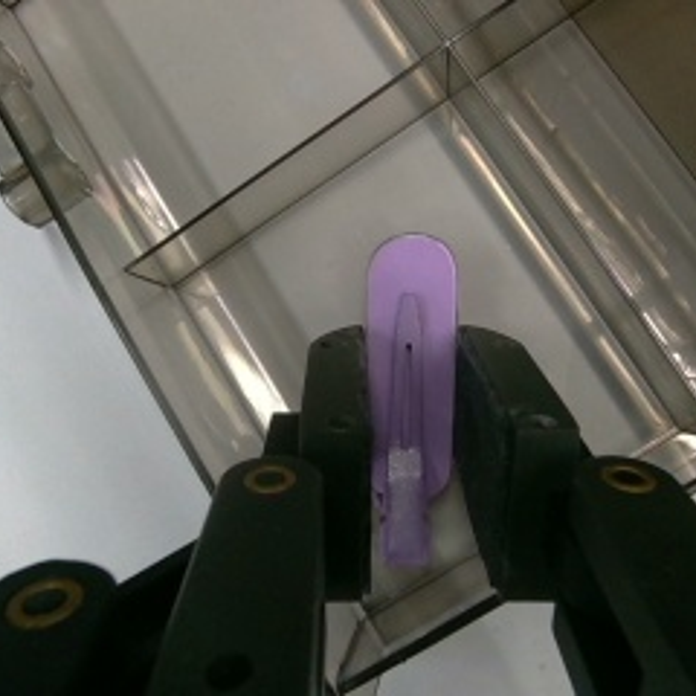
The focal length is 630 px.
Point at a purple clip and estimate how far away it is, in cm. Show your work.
Position in the image: (410, 276)
Edges: (401, 563), (415, 236)
Apparent span = √((415 - 401)² + (563 - 236)²) = 327 px
Real span ≈ 5.0 cm
Distance from the camera = focal length · real span / apparent span = 630 · 5.0 / 327 = 9.6 cm
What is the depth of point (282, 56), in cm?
12.2
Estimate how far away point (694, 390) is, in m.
0.107
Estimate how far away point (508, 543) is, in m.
0.076
